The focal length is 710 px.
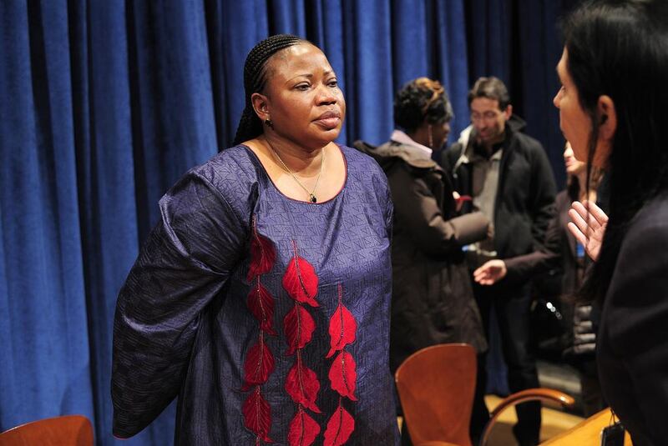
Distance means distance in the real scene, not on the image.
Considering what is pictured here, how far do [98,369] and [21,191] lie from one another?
726mm

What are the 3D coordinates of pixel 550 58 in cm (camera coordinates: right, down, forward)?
(134, -102, 440)

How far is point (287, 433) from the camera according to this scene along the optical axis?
1563mm

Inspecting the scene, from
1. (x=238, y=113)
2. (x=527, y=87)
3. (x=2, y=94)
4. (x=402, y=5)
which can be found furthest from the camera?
(x=527, y=87)

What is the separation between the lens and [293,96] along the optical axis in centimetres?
159

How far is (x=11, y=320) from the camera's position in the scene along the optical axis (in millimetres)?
2430

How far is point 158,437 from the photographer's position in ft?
9.28

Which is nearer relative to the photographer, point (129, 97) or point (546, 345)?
point (129, 97)

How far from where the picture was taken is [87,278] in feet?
8.73

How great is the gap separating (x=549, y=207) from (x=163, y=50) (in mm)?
1810

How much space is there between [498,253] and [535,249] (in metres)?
0.17

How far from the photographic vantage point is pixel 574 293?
1.10m

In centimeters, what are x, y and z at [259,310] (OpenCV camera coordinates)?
(-16, 19, 153)

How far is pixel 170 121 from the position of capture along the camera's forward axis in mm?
2748

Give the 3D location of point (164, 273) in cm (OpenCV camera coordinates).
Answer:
(-36, 11, 151)

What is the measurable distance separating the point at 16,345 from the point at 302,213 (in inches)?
55.4

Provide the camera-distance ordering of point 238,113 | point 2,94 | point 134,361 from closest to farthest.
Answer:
point 134,361, point 2,94, point 238,113

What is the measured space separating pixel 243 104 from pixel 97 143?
625 millimetres

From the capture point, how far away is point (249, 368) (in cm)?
154

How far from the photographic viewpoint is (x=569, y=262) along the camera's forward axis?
2.98 metres

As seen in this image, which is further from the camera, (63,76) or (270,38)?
(63,76)

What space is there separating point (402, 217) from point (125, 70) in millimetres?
1165

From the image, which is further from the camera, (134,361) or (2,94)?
(2,94)
